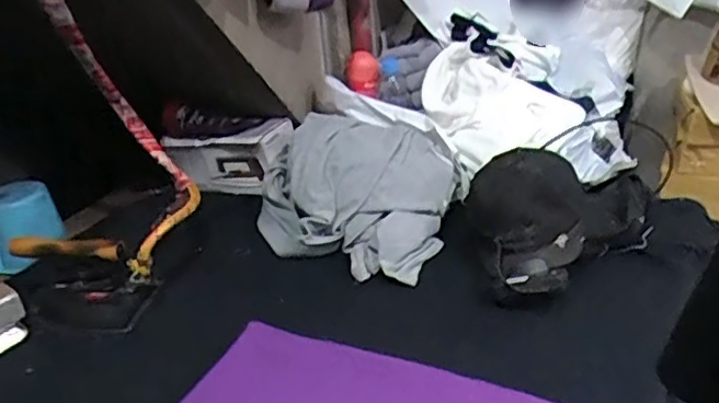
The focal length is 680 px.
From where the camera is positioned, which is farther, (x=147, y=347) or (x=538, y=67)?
(x=538, y=67)

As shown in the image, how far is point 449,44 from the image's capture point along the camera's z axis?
4.397 ft

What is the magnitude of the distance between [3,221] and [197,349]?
0.441 m

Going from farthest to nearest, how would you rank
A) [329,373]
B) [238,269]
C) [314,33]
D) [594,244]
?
[314,33] → [238,269] → [594,244] → [329,373]

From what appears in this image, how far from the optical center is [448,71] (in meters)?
1.267

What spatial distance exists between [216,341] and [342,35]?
0.601 meters

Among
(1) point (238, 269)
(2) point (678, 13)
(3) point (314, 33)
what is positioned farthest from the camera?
(2) point (678, 13)

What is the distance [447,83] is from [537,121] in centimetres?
18.0

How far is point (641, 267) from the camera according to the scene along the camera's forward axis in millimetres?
994

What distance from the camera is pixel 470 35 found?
1341 mm

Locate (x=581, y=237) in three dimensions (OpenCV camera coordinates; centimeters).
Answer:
(31.7, 5.1, 96.5)

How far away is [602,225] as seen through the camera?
979 millimetres

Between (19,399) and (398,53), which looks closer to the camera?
(19,399)

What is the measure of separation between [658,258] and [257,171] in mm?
701

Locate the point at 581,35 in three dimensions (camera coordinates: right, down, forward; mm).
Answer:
(514, -384, 1566)

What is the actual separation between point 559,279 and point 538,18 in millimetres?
796

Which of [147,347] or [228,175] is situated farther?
[228,175]

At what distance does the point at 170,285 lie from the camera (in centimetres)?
101.9

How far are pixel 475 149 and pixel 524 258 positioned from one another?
0.294 m

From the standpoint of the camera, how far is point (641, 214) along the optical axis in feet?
3.299

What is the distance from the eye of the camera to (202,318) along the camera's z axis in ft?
3.341

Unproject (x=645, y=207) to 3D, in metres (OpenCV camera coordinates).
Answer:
(0.428, 0.009, 1.014)

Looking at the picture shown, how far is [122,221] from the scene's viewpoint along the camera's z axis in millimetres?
1252
